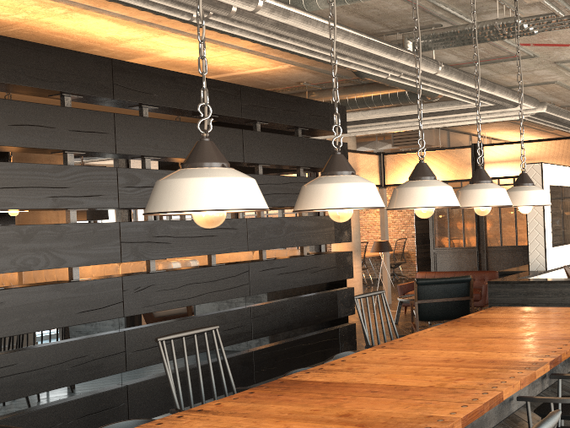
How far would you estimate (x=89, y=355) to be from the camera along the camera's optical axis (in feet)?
17.8

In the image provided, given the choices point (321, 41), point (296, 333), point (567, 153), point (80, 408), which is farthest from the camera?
point (567, 153)

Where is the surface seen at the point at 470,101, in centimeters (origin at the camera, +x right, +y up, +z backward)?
(187, 119, -723)

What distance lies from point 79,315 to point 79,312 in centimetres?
2

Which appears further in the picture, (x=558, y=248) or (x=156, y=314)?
(x=558, y=248)

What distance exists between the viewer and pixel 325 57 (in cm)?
540

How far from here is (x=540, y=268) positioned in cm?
784

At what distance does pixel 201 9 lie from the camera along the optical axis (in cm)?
240

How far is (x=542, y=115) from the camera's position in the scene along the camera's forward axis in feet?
26.6

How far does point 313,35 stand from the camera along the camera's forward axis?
15.7 feet

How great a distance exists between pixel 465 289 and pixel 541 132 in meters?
5.91

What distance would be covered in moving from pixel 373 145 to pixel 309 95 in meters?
5.39

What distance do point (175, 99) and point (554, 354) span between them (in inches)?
150

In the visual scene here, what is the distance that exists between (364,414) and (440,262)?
35.9ft

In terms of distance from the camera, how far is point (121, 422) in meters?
3.26

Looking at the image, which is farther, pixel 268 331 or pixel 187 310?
pixel 268 331

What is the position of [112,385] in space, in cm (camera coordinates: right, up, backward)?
(-113, -120, -561)

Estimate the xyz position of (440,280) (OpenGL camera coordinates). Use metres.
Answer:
(1.81, -0.81, -8.39)

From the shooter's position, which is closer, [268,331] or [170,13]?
[170,13]

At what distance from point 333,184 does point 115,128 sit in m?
3.21

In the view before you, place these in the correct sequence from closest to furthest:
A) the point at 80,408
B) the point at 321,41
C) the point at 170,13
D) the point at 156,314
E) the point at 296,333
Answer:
the point at 170,13 → the point at 321,41 → the point at 80,408 → the point at 156,314 → the point at 296,333

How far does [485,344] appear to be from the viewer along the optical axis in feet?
12.4

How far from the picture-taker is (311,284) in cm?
717
